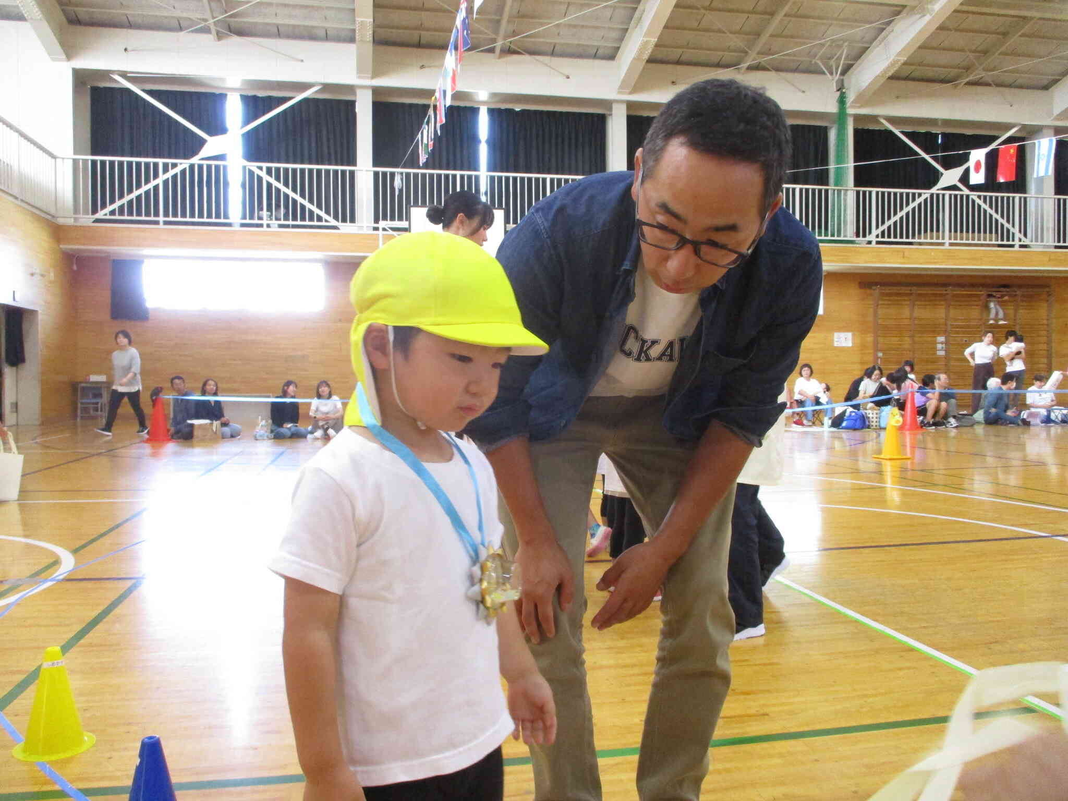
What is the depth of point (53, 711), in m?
1.82
